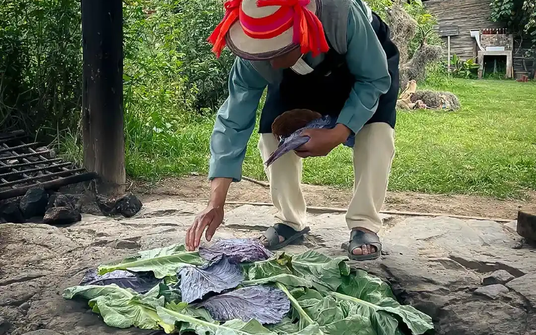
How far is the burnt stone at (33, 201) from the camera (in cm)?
388.7
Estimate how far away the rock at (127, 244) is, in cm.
319.7
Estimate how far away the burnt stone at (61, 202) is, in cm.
385.9
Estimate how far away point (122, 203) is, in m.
4.016
